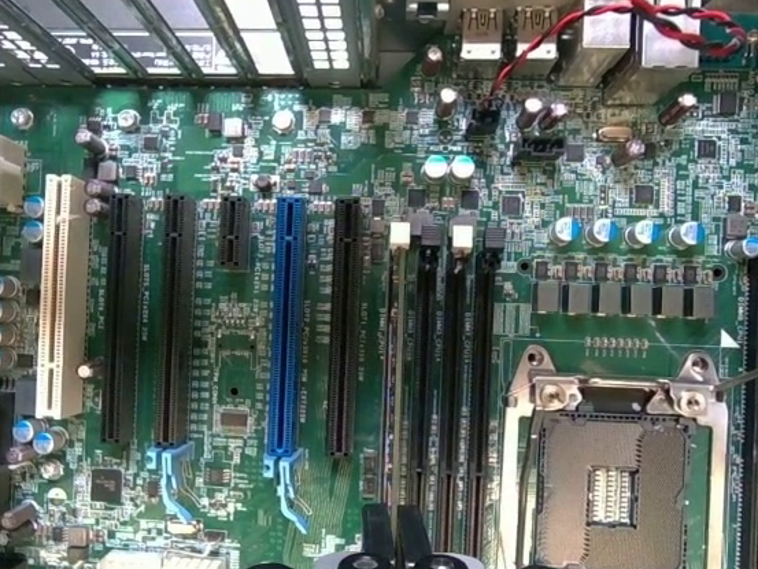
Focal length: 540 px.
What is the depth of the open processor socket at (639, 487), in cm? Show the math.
True span: about 7.7 cm
Edge pixels: (502, 481), (725, 491)
Span in the image = sqrt((725 - 502)^2 + (491 - 481)^2) = 223 px
Depth = focal length * true span / span in the image = 540 * 7.7 / 223 = 18.6 cm
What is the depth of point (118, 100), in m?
0.203
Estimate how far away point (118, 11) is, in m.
0.155
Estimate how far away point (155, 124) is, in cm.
20.2
